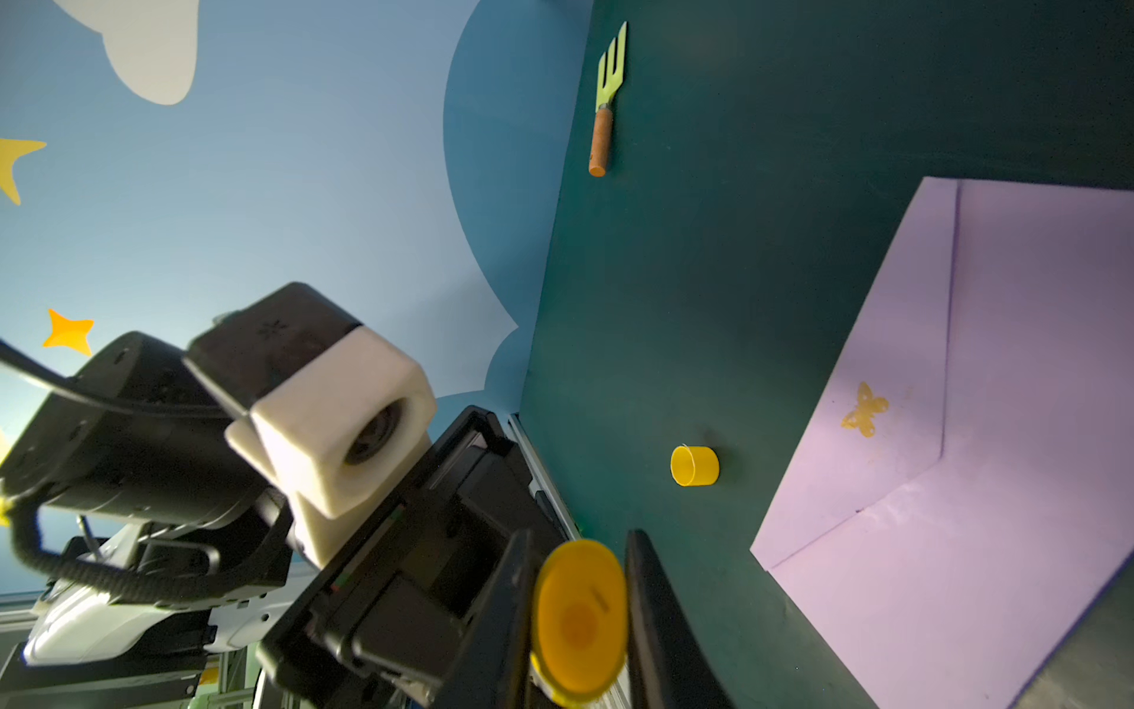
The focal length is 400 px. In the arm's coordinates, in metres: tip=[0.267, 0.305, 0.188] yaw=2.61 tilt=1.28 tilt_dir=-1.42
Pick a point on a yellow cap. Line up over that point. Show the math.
Yellow cap: pixel (580, 626)
Going straight down, the gripper lands at: (966, 536)
Error right in the picture: about 0.015 m, ignoring height (the point only appears left of the landing spot because of the viewpoint)
Error up in the picture: about -0.008 m
Picture right, in the arm's axes = (cos(yaw), sin(yaw)) = (cos(2.61), sin(2.61)) = (-0.862, 0.507)
Picture up, in the arm's axes = (-sin(yaw), cos(yaw)) = (-0.507, -0.862)
Move = error right * picture right + error up * picture up = 0.015 * (-0.862, 0.507) + (-0.008) * (-0.507, -0.862) = (-0.009, 0.015) m
New position = tip + move = (0.267, 0.305) + (-0.009, 0.015) = (0.258, 0.320) m
Distance to move = sqrt((-0.009)^2 + 0.015^2) = 0.017 m
Lined up before moving (within 0.02 m)? 0.017 < 0.02, so yes
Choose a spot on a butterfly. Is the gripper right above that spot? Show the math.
Butterfly: pixel (872, 405)
Going straight down, the gripper lands at: (966, 536)
Error right in the picture: about -0.022 m
Error up in the picture: about 0.055 m
Picture right, in the arm's axes = (cos(yaw), sin(yaw)) = (cos(2.61), sin(2.61)) = (-0.862, 0.507)
Picture up, in the arm's axes = (-sin(yaw), cos(yaw)) = (-0.507, -0.862)
Move = error right * picture right + error up * picture up = -0.022 * (-0.862, 0.507) + 0.055 * (-0.507, -0.862) = (-0.009, -0.059) m
New position = tip + move = (0.267, 0.305) + (-0.009, -0.059) = (0.258, 0.246) m
Distance to move = sqrt((-0.009)^2 + (-0.059)^2) = 0.060 m
Lined up (within 0.02 m)? 0.060 >= 0.02, so no
